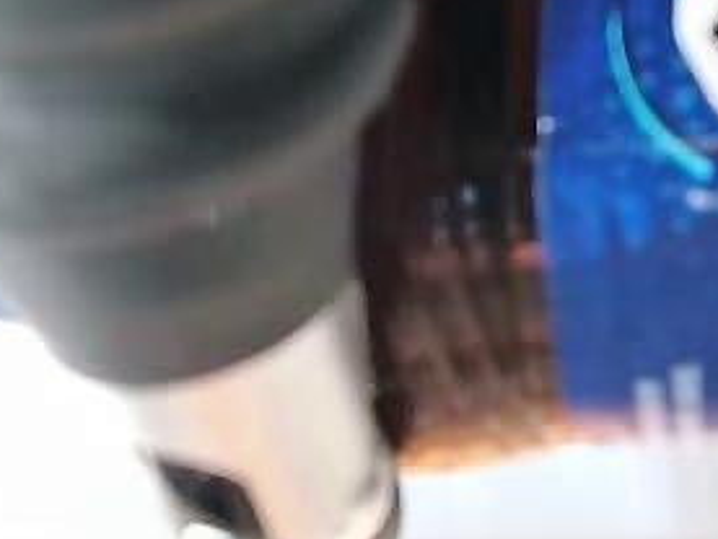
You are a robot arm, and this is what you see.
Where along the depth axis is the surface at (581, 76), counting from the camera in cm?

6.9 centimeters

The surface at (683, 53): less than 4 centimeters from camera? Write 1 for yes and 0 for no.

0

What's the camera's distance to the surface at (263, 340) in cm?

6.8 centimeters

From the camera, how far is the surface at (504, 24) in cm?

7.3 centimeters

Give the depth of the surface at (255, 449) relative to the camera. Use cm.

7.6 centimeters

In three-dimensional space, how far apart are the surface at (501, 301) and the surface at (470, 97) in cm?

1.9 centimeters

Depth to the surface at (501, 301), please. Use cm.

7.5 centimeters

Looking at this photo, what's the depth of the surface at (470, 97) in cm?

7.3 centimeters

